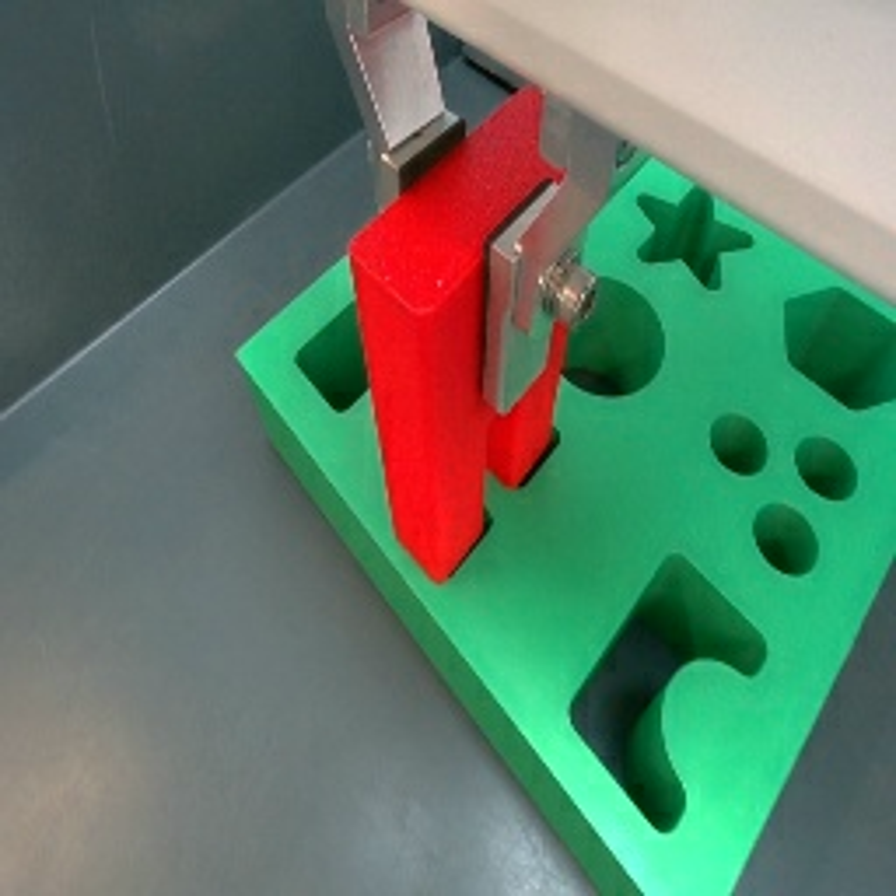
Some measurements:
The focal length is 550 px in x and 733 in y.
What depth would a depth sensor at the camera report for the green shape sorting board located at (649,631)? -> 23.2 cm.
